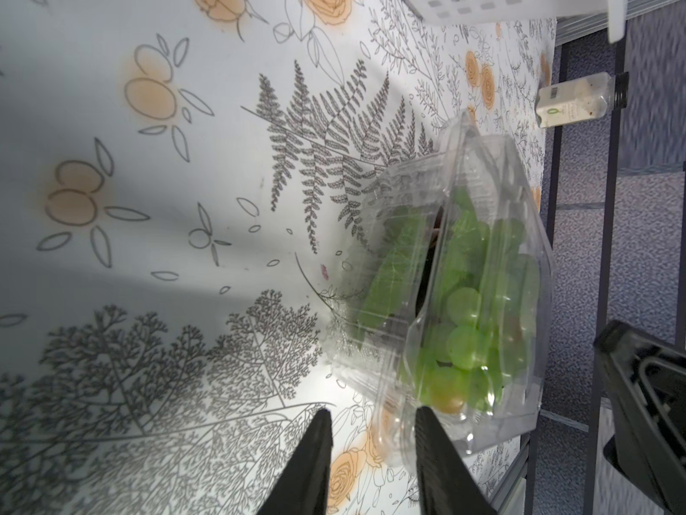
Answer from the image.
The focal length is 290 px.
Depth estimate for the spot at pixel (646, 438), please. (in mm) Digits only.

104

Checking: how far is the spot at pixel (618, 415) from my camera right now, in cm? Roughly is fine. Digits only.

11

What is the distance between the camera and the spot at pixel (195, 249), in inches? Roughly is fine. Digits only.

4

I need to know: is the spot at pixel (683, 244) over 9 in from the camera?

yes

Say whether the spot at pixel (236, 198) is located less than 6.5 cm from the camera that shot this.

no

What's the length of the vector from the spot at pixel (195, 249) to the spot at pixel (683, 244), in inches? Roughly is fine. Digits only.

25

